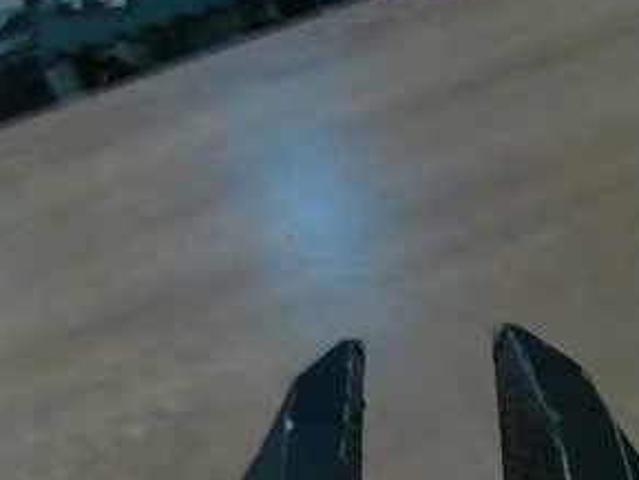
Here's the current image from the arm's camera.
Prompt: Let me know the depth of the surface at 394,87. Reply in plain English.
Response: The camera is separated from the surface at 394,87 by 487 millimetres.

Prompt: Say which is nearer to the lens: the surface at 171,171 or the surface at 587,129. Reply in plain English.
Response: In the comparison between the surface at 171,171 and the surface at 587,129, the closer to the camera is the surface at 587,129.

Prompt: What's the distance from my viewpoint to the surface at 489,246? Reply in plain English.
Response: The distance between the camera and the surface at 489,246 comes out to 349 millimetres.

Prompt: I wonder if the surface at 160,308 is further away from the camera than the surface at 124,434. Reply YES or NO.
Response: YES

